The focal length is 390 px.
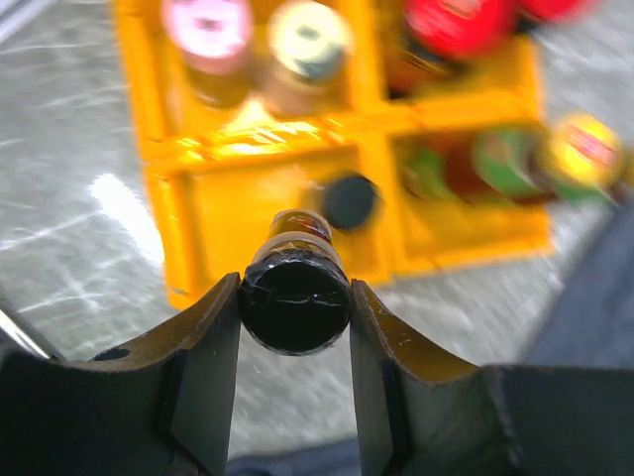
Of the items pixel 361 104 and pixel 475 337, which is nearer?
pixel 361 104

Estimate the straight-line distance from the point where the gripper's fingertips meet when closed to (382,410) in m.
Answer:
0.074

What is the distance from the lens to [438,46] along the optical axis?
0.760 ft

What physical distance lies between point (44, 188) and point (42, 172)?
14 mm

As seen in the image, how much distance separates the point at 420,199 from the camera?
378 millimetres

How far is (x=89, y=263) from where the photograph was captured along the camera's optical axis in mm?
340

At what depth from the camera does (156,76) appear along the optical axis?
0.996 ft

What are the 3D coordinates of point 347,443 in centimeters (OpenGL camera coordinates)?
(3.2, -20.7, -39.2)

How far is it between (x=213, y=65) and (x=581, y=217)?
1.306 ft

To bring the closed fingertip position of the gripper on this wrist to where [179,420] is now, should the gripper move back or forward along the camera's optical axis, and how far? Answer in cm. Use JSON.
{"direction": "back", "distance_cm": 7.3}

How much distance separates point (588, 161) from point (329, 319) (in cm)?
15.6

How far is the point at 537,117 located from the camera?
1.007 feet

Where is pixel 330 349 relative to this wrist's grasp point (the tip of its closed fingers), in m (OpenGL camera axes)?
(0.020, -0.090, -0.234)

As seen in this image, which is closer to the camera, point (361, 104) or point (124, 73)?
point (361, 104)

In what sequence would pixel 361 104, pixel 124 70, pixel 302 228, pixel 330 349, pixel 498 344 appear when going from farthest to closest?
pixel 498 344 > pixel 330 349 > pixel 124 70 > pixel 361 104 > pixel 302 228

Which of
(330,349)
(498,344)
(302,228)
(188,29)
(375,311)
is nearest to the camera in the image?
(375,311)

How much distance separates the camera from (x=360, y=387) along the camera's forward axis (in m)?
0.120

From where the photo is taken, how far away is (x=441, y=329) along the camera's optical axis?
0.400 m

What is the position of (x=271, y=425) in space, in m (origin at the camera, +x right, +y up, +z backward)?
(-0.043, -0.183, -0.382)

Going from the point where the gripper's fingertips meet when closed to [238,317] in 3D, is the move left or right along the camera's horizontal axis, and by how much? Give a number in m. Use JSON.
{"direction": "left", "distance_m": 0.020}

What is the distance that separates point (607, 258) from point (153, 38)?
0.483 metres

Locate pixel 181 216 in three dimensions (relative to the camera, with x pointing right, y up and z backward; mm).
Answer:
(-110, 20, -319)

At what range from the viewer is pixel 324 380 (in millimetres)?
385

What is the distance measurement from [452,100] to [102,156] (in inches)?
11.54

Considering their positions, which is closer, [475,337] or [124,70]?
[124,70]

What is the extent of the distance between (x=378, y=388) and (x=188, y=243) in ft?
0.888

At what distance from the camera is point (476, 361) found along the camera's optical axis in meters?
0.411
